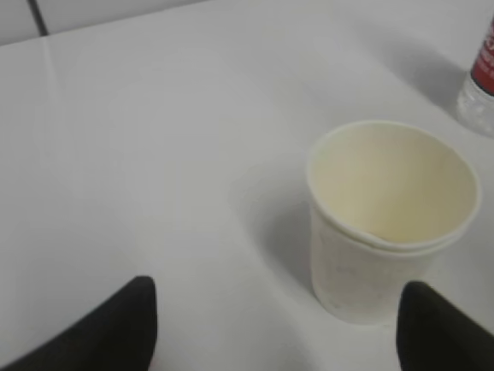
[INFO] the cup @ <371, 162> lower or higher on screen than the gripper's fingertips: higher
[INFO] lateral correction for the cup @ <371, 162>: right
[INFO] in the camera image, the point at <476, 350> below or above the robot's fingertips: below
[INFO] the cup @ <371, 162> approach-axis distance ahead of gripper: 0.09 m
